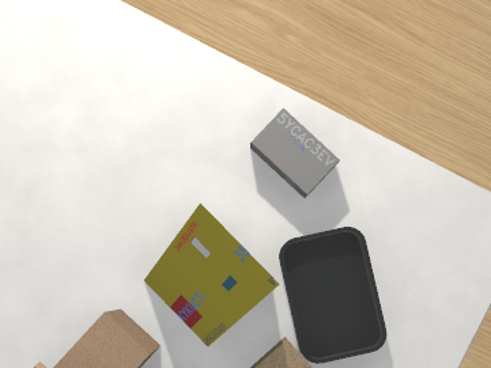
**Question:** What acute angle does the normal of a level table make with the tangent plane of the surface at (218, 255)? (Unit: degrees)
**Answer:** 31

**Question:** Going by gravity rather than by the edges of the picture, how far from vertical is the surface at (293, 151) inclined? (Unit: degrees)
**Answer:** 90

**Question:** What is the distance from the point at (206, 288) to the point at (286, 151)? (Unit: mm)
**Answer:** 174

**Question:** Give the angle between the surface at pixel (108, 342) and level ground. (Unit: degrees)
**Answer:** 0

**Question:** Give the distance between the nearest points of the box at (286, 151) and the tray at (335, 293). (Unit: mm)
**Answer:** 41

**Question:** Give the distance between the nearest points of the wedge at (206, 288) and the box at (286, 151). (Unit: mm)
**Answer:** 90

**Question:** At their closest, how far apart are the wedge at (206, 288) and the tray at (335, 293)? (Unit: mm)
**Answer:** 14

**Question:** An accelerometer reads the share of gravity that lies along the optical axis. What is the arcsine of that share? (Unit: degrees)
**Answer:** 82

